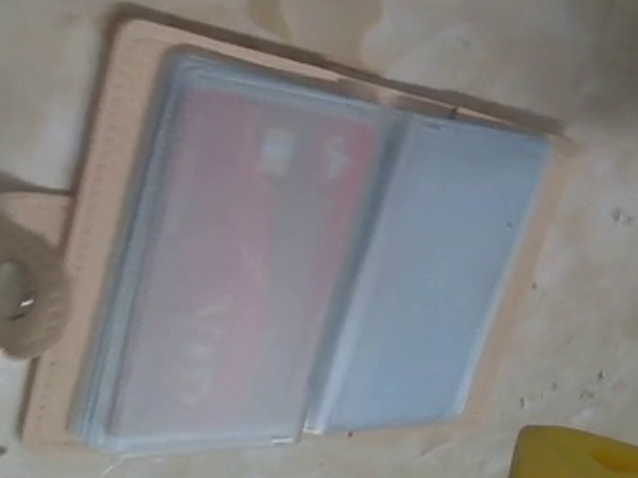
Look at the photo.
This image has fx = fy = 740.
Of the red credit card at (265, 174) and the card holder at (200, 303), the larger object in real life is the card holder.
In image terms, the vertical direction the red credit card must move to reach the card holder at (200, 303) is down.
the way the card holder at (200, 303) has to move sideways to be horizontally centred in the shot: right.
